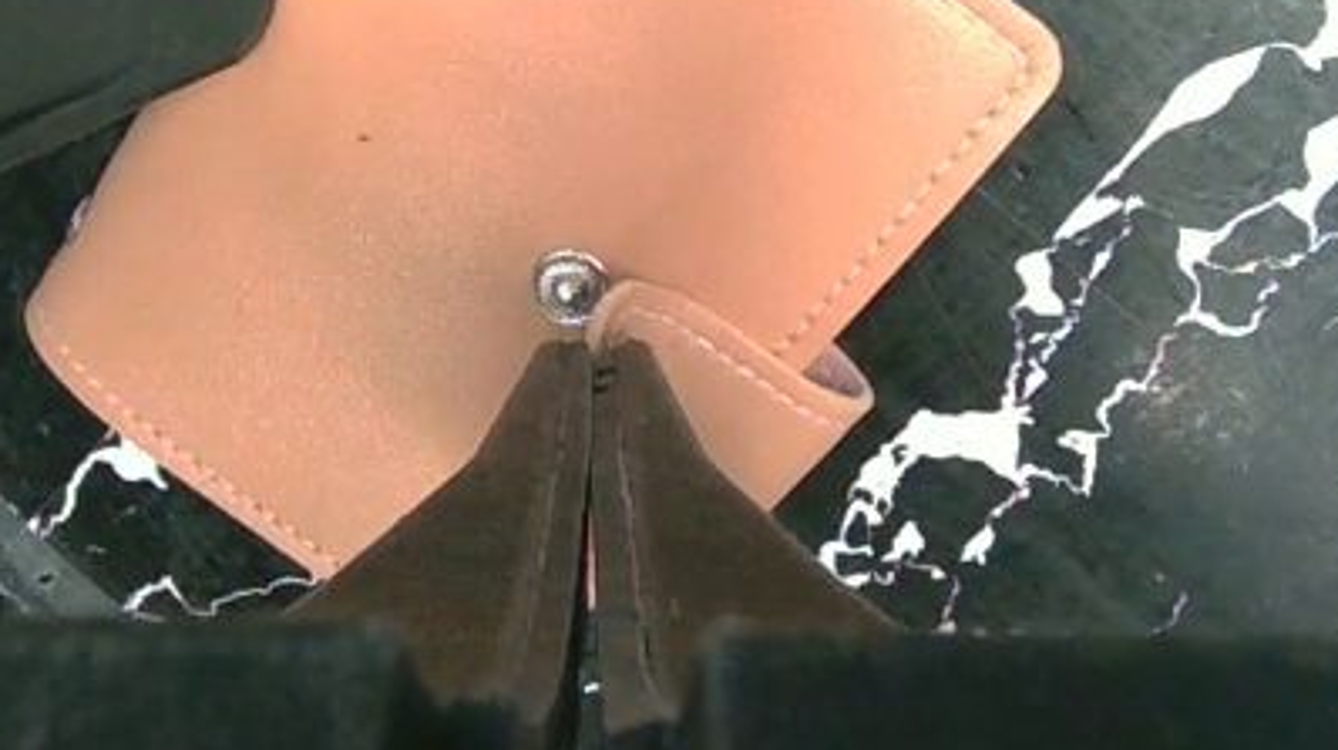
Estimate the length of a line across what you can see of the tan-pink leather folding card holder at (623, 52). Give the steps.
Actual size ≈ 7.8 cm
Edges: (281, 0), (865, 390)
Apparent size = √((865 - 281)² + (390 - 0)²) = 702 px
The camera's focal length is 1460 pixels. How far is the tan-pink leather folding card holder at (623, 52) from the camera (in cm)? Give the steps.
Depth = focal length × actual size / apparent size = 1460 × 7.8 / 702 = 16.2 cm
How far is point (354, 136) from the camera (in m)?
0.158
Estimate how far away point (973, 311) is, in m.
0.167
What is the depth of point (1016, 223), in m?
0.163
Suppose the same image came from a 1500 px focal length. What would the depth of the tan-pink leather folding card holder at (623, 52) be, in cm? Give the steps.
Depth = focal length × actual size / apparent size = 1500 × 7.8 / 702 = 16.7 cm
